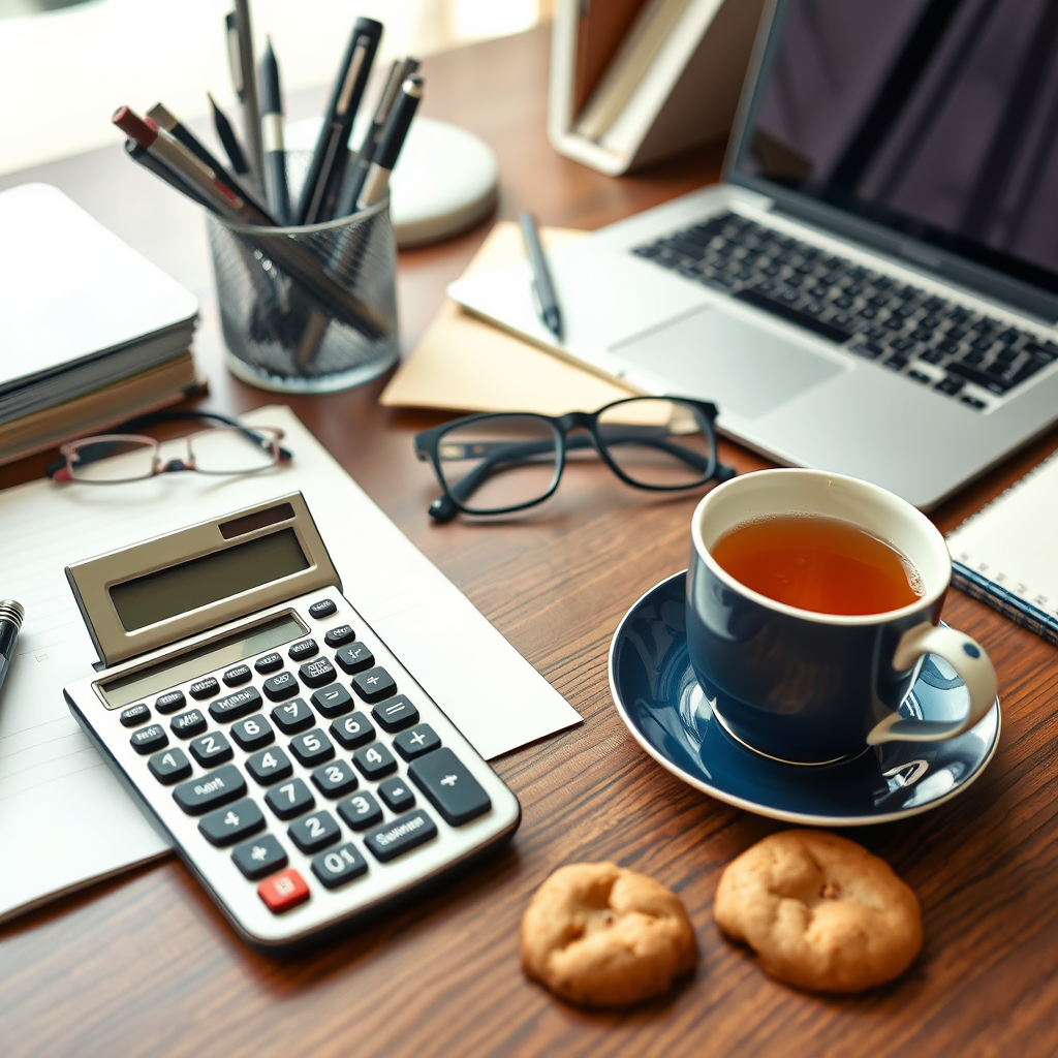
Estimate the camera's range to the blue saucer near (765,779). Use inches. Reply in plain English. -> Close to 22.9 inches.
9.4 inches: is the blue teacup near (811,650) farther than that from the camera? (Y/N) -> Y
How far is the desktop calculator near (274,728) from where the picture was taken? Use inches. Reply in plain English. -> 22.9 inches, roughly.
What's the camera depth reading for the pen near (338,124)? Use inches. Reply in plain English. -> 30.8 inches.
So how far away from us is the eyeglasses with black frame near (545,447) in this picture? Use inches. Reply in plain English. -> Roughly 30.2 inches from the viewpoint.
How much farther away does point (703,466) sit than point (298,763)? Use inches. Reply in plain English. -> It's 7.4 inches deeper.
